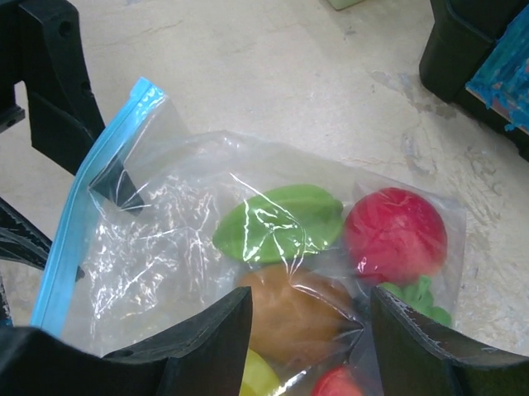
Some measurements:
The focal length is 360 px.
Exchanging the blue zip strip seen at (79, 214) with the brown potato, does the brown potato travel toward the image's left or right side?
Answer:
left
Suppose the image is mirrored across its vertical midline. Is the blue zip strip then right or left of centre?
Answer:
right
